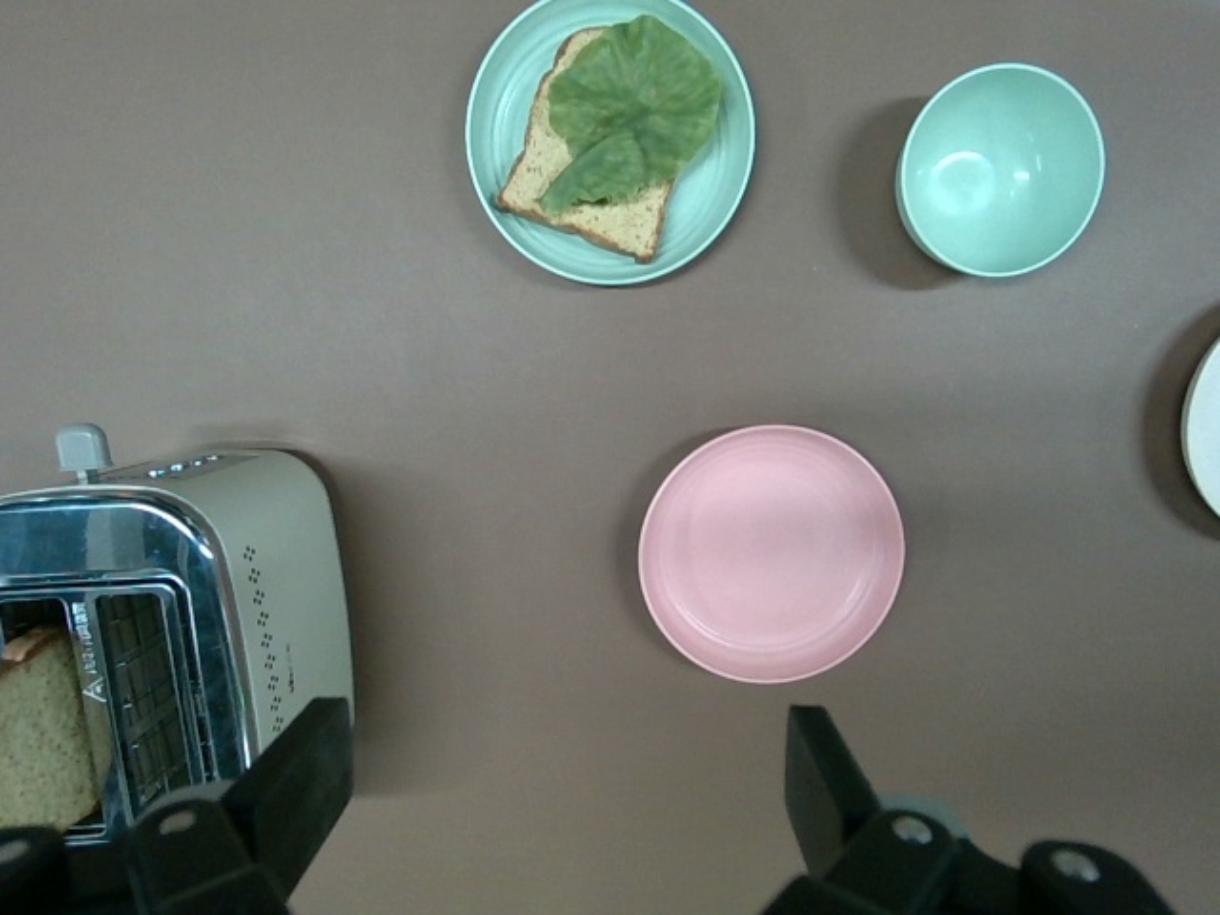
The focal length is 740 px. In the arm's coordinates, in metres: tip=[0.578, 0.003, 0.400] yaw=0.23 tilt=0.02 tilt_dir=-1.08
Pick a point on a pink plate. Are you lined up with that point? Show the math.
Pink plate: pixel (772, 548)
Where the gripper would land: (599, 489)
Error right in the image ≈ 0.132 m
Error up in the image ≈ -0.048 m
Image right, in the arm's axes = (cos(yaw), sin(yaw)) = (cos(0.23), sin(0.23)) = (0.974, 0.228)
Image up, in the arm's axes = (-sin(yaw), cos(yaw)) = (-0.228, 0.974)
Move = error right × image right + error up × image up = 0.132 × (0.974, 0.228) + (-0.048) × (-0.228, 0.974) = (0.140, -0.017) m
Goal = tip + move = (0.578, 0.003) + (0.140, -0.017) = (0.718, -0.014) m
Length of the move = √(0.140² + (-0.017)²) = 0.141 m
Lined up (within 0.02 m)? 0.141 ≥ 0.02, so no
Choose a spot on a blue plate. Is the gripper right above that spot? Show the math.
Blue plate: pixel (713, 182)
Where the gripper would land: (599, 489)
Error right in the image ≈ 0.085 m
Error up in the image ≈ 0.221 m
Image right, in the arm's axes = (cos(yaw), sin(yaw)) = (cos(0.23), sin(0.23)) = (0.974, 0.228)
Image up, in the arm's axes = (-sin(yaw), cos(yaw)) = (-0.228, 0.974)
Move = error right × image right + error up × image up = 0.085 × (0.974, 0.228) + 0.221 × (-0.228, 0.974) = (0.032, 0.235) m
Goal = tip + move = (0.578, 0.003) + (0.032, 0.235) = (0.610, 0.238) m
Length of the move = √(0.032² + 0.235²) = 0.237 m
Lined up (within 0.02 m)? 0.237 ≥ 0.02, so no
